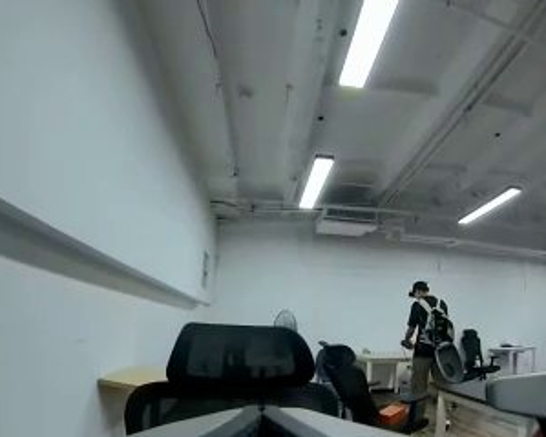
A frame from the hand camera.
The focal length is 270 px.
Camera-to-headrest located at (243, 353) range, in metres?
Answer: 0.60
What's the camera's distance to pixel (179, 187), in metres?
Answer: 2.65
